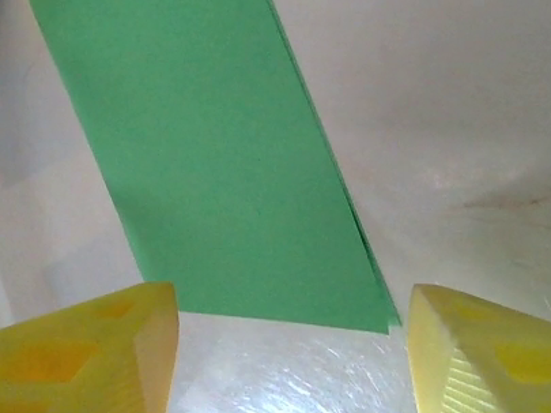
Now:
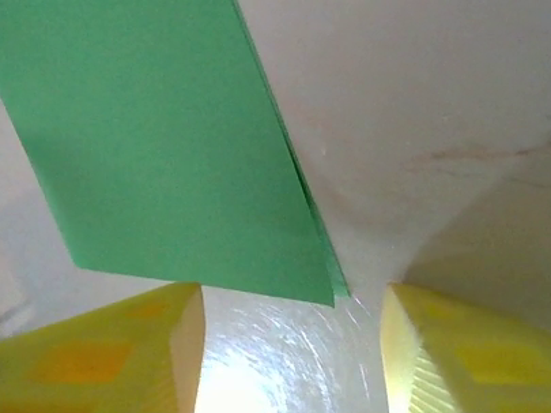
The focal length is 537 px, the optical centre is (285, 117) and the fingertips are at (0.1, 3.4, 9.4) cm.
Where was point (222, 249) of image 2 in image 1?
[284, 286]
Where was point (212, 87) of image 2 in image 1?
[284, 153]
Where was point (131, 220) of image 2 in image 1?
[205, 264]
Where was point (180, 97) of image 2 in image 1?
[255, 160]
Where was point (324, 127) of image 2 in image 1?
[376, 183]
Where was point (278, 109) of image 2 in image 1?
[339, 170]
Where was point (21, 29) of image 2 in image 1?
[121, 104]
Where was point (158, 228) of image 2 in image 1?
[230, 271]
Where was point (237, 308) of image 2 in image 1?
[300, 342]
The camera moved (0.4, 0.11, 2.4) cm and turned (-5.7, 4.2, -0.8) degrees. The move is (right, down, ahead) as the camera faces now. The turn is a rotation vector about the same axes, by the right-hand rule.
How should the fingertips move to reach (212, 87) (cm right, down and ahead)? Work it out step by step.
Match in image 1: (284, 153)
Lens distortion: small
Corrected for the turn = (284, 153) rotated by (5.7, -4.2, 0.8) degrees = (244, 99)
Disparity in x = 244 - 212 = 32 px
Pixels from centre = 244 - 285 = -41 px
Depth = (focal length * move right - pixels from centre * move ahead) / disparity = (537 * 0.4 - (-41) * 2.4) / 32 = (214.8 - (-98.4)) / 32 = 313.2 / 32 = 9.8 cm
Right of the camera = (x - centre x) * depth / focal length = (212 - 285) * 9.8 / 537 = -1.3 cm
Down from the camera = (y - centre y) * depth / focal length = (87 - 117) * 9.8 / 537 = -0.5 cm
From the fingertips = (right, down, depth) - fingertips = (-1.3, -0.5, 9.8) - (0.1, 3.4, 9.4) = (-1.4, -3.9, 0.4) cm
Is that point where the fingertips would close? no
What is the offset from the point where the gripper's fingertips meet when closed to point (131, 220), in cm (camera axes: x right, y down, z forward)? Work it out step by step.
Match in image 1: (205, 264)
Lens distortion: small
Corrected for the turn = (205, 264) rotated by (5.7, -4.2, 0.8) degrees = (165, 208)
Disparity in x = 165 - 131 = 34 px
Pixels from centre = 165 - 285 = -120 px
Depth = (focal length * move right - pixels from centre * move ahead) / disparity = (537 * 0.4 - (-120) * 2.4) / 34 = (214.8 - (-288)) / 34 = 502.8 / 34 = 14.8 cm
Right of the camera = (x - centre x) * depth / focal length = (131 - 285) * 14.8 / 537 = -4.2 cm
Down from the camera = (y - centre y) * depth / focal length = (220 - 117) * 14.8 / 537 = 2.8 cm
From the fingertips = (right, down, depth) - fingertips = (-4.2, 2.8, 14.8) - (0.1, 3.4, 9.4) = (-4.3, -0.6, 5.4) cm
Is that point where the fingertips would close? no
